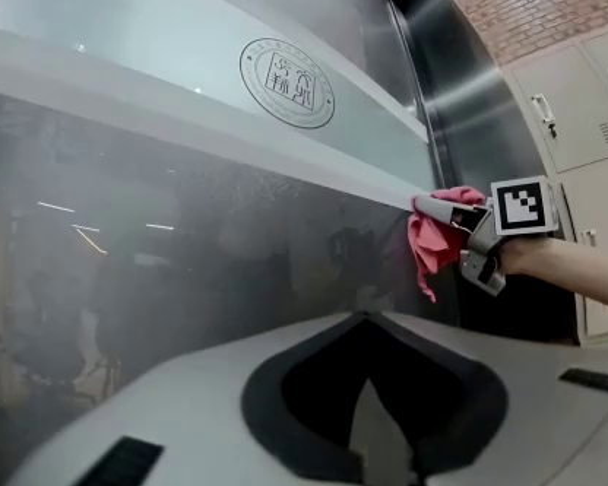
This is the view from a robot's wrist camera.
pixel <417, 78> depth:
436 mm.
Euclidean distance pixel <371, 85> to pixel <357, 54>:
70 mm.
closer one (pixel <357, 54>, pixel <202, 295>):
Pixel <202, 295>.
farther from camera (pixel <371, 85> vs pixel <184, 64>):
Pixel <371, 85>.
